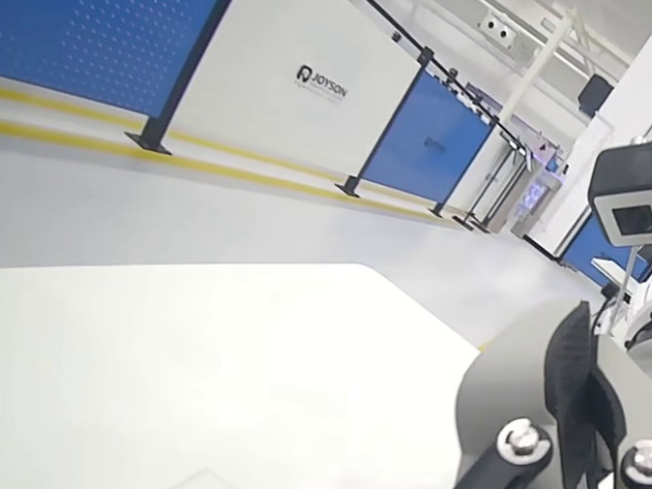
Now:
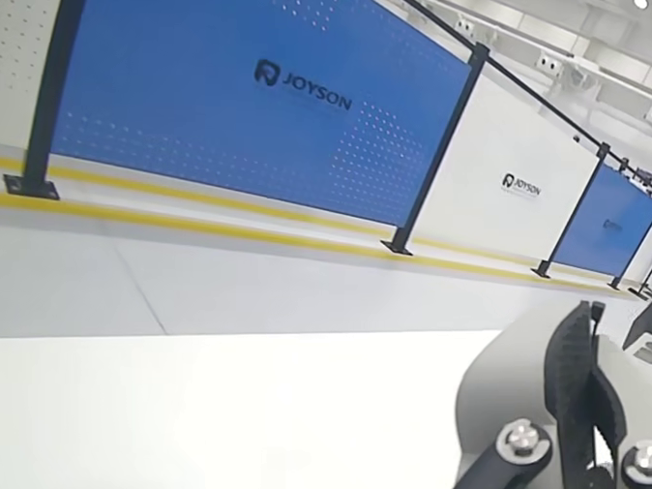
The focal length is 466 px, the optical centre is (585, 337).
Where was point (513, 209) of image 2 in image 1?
[310, 110]
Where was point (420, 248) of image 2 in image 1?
[182, 146]
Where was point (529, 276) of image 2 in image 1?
[332, 193]
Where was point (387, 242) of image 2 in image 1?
[135, 136]
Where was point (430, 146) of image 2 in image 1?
[201, 16]
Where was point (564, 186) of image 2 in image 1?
[378, 91]
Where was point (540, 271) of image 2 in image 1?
[347, 188]
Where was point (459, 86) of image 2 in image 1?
out of view
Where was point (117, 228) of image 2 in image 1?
out of view
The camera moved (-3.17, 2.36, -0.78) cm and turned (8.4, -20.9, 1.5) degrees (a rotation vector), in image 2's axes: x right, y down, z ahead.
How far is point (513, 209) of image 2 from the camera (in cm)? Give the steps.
In image 1: (310, 110)
Lens distortion: too large to triangulate
Depth by eye: about 308.5 cm
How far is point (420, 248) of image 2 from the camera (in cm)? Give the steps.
In image 1: (182, 146)
Lens distortion: too large to triangulate
Depth by eye: about 278.3 cm
